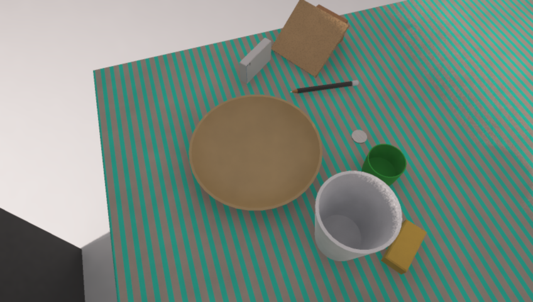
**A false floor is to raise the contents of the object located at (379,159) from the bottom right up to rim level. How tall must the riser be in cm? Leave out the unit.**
2.9

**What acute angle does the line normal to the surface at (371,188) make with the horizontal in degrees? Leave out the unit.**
8

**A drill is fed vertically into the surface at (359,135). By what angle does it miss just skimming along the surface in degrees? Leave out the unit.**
90

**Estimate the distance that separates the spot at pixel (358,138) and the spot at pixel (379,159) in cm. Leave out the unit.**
3.8

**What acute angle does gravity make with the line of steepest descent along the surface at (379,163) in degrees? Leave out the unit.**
90

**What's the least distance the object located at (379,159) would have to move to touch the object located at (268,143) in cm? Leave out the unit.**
5.1

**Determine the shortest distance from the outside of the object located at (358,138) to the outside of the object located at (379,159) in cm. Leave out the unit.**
2.3

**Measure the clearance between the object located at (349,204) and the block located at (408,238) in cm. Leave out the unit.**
2.0

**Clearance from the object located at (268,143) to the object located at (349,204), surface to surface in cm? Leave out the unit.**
2.6

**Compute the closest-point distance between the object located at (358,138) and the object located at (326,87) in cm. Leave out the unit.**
7.1

